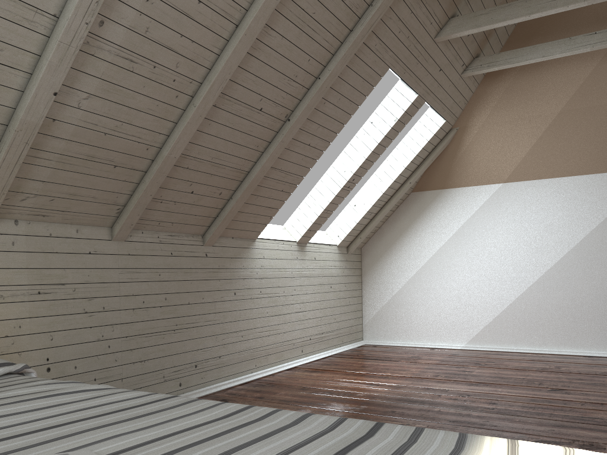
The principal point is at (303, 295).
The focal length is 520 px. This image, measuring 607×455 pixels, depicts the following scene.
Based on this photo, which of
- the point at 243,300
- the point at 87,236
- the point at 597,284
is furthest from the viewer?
the point at 597,284

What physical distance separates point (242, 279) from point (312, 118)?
3.30 ft

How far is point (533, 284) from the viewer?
3.92 meters

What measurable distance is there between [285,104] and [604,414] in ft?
6.45

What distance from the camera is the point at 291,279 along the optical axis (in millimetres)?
3571

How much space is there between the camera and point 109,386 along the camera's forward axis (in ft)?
2.77

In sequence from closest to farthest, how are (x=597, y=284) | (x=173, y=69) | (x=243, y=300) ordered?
1. (x=173, y=69)
2. (x=243, y=300)
3. (x=597, y=284)

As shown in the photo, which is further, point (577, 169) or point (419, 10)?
point (577, 169)

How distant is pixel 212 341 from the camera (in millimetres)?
2854

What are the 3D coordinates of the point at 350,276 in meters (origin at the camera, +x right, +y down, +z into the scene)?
(0.39, -0.16, 4.39)

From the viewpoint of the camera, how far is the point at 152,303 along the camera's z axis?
2476 millimetres

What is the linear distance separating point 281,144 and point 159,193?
2.15ft

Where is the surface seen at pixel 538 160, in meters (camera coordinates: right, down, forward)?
(1.70, -0.98, 3.78)

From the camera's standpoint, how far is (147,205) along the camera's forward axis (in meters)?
2.32

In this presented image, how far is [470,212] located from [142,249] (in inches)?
107

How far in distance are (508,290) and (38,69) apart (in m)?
3.48

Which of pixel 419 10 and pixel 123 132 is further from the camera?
pixel 419 10

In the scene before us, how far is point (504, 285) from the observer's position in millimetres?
4019

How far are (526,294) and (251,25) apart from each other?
9.71ft

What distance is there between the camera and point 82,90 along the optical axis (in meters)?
1.68

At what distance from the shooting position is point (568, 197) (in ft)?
12.4

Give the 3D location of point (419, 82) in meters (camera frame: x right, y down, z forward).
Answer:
(0.68, -1.25, 3.05)

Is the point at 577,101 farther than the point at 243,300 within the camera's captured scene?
Yes
